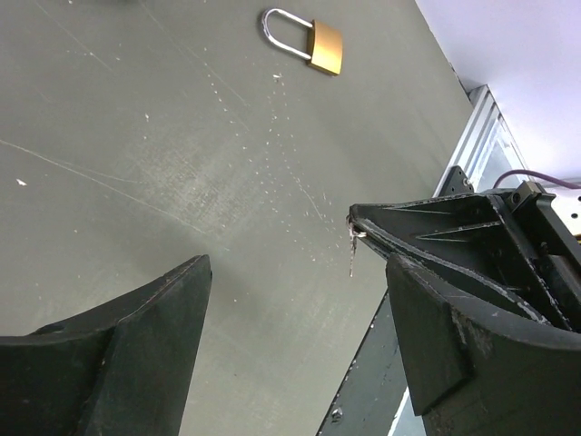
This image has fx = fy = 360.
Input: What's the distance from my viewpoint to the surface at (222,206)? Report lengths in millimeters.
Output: 366mm
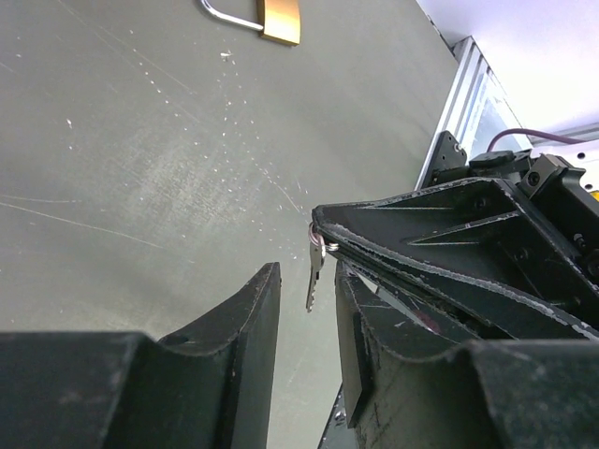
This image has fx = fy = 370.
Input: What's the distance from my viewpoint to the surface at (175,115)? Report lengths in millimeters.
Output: 332mm
